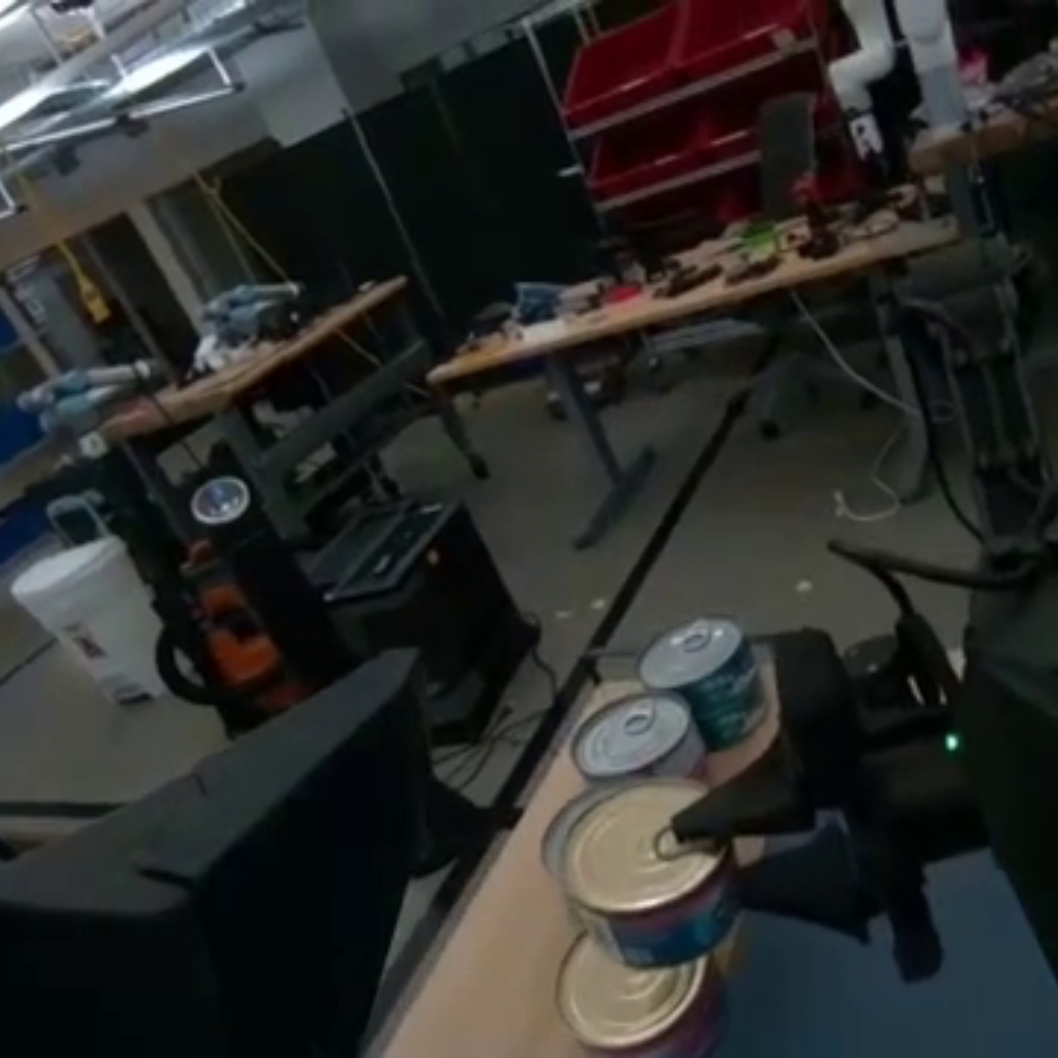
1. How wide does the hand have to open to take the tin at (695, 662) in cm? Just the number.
6.1
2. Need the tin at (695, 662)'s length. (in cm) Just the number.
9.1
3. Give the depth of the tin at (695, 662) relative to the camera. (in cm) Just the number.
67.5
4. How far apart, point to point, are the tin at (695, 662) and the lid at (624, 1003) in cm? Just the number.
25.2
